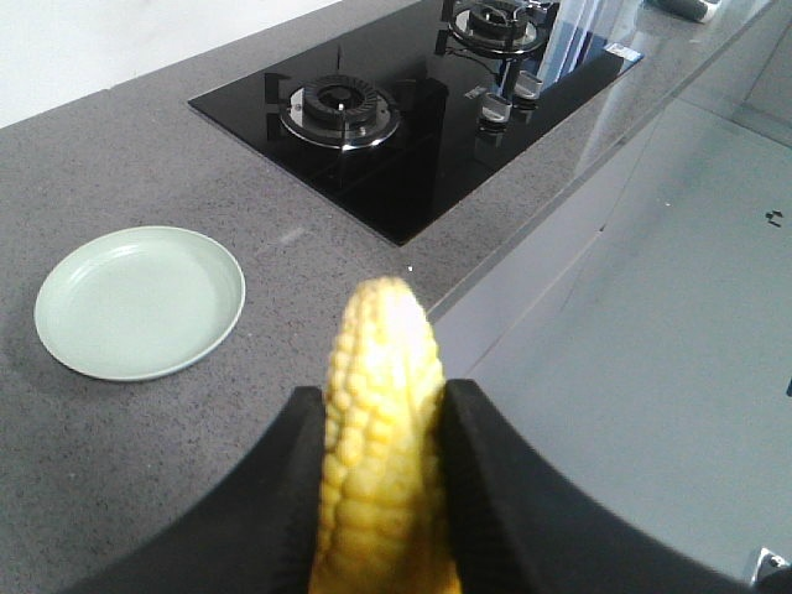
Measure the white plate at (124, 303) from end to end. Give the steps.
Real span ≈ 19.2 cm
Edges: (36, 303), (243, 303)
Span in the image = 243 - 36 = 207 px
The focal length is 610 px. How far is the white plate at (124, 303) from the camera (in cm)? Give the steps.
Depth = focal length · real span / span in the image = 610 · 19.2 / 207 = 56.6 cm
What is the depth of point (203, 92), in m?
0.893
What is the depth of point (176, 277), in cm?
64.6
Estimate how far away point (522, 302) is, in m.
1.062
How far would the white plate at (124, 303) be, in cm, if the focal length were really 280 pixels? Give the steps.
Depth = focal length · real span / span in the image = 280 · 19.2 / 207 = 26.0 cm
